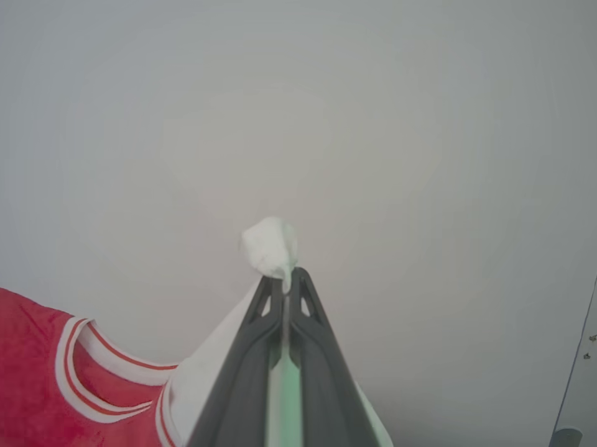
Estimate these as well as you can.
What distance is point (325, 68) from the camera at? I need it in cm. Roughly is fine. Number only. 32
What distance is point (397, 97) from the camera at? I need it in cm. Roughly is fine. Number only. 31
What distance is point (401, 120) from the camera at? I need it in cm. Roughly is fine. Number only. 32
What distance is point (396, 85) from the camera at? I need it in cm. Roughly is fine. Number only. 31
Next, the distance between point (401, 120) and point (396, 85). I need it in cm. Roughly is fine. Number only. 4
